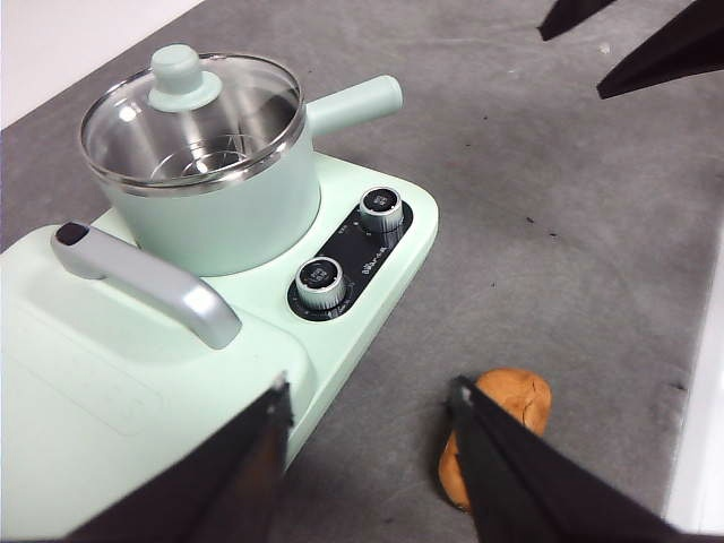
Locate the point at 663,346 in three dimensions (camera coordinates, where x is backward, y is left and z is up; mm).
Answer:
(-382, -217, -55)

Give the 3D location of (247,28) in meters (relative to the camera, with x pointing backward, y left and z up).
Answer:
(-0.761, 0.182, 0.359)

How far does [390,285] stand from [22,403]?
0.23m

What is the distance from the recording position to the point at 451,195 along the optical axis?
1.653ft

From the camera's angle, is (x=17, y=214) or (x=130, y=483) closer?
(x=130, y=483)

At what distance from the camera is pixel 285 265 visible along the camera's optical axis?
1.268ft

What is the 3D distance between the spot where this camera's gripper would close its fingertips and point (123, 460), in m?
0.21

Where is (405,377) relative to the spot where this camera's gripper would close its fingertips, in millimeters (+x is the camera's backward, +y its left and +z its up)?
(-258, -25, -49)

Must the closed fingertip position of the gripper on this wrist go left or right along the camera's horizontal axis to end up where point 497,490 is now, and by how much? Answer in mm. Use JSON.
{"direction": "right", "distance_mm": 21}

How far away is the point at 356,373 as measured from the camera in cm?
38.7

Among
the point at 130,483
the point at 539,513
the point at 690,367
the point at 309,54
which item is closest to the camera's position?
the point at 539,513

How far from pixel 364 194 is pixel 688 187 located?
0.32 metres

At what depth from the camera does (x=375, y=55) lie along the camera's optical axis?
2.247 ft

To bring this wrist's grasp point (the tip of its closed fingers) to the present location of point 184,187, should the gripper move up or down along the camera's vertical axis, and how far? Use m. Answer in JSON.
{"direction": "up", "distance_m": 0.082}

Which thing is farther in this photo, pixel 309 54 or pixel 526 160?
pixel 309 54

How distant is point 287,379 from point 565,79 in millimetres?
516

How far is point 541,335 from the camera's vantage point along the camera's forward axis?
39.5 centimetres

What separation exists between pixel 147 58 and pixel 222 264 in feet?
1.65

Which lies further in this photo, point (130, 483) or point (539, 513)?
point (130, 483)

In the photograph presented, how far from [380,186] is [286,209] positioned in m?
0.10

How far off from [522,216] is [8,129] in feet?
2.05

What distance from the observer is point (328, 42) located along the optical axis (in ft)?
2.35

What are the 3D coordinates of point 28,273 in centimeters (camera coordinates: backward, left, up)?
(-36.3, 24.0, -0.1)

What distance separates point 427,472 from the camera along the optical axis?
1.105 feet

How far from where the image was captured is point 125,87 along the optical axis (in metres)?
0.38

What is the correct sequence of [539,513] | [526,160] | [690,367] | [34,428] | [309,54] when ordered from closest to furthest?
[539,513] < [34,428] < [690,367] < [526,160] < [309,54]

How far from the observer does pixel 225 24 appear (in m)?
0.78
